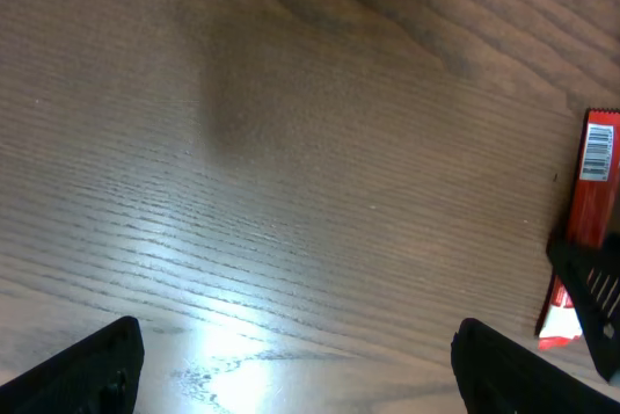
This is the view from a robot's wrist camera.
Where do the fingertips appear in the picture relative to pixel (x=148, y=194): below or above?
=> below
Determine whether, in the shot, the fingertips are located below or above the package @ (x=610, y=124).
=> below
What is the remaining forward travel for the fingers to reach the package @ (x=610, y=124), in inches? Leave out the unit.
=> 6
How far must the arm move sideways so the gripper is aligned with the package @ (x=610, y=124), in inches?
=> 8 right
